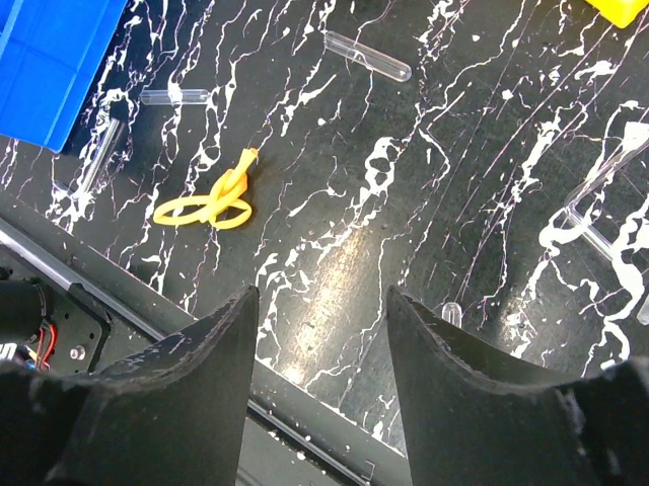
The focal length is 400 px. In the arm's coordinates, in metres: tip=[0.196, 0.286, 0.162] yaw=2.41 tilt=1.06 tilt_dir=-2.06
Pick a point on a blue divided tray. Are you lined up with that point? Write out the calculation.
Blue divided tray: at (55, 41)
Spot straight below the gripper: (407, 300)
Offset right in the image ≈ -0.305 m
Offset up in the image ≈ 0.241 m
Image right, in the arm's axes = (cos(yaw), sin(yaw)) = (cos(2.41), sin(2.41)) = (-0.744, 0.668)
Image up, in the arm's axes = (-sin(yaw), cos(yaw)) = (-0.668, -0.744)
Move = offset right × image right + offset up × image up = -0.305 × (-0.744, 0.668) + 0.241 × (-0.668, -0.744) = (0.066, -0.383) m
Target = tip + move = (0.196, 0.286) + (0.066, -0.383) = (0.262, -0.097) m
Distance to move = √(0.066² + (-0.383)²) = 0.389 m
Lined up (within 0.02 m)? 0.389 ≥ 0.02, so no
